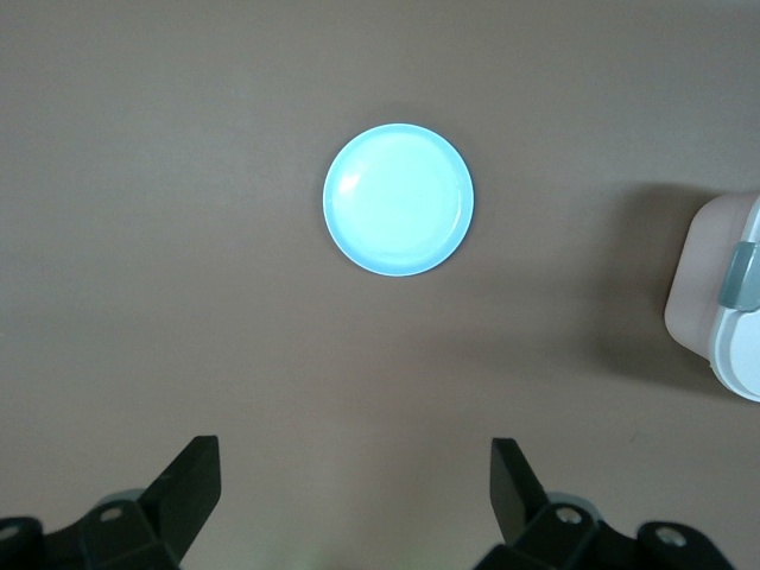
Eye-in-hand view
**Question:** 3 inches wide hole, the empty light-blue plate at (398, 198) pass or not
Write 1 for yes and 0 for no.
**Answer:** 0

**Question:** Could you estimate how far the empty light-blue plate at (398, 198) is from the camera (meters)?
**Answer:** 0.579 meters.

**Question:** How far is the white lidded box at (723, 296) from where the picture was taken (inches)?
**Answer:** 17.5 inches.

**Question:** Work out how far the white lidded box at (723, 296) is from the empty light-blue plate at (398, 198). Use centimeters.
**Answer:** 36.2 centimeters.

